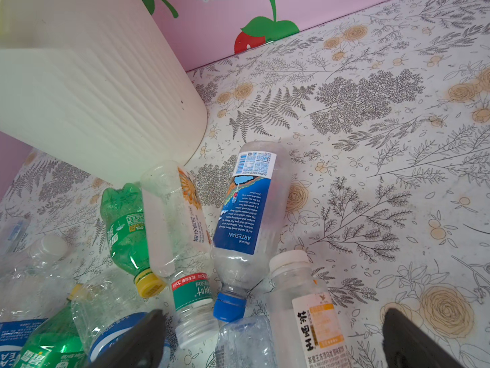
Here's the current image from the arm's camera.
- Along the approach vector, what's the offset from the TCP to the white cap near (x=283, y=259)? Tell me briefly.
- Approximately 0.101 m.
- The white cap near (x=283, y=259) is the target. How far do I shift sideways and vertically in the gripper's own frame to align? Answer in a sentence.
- In the tool frame, pointing the fingers straight at the white cap near (x=283, y=259) calls for a shift of 0.011 m to the right and 0.058 m down.
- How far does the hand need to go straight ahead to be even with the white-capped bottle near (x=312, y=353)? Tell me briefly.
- Still 0.036 m.
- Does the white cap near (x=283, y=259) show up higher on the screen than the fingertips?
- Yes.
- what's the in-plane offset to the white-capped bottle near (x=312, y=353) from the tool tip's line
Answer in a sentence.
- Correction is 0.030 m to the right and 0.084 m down.
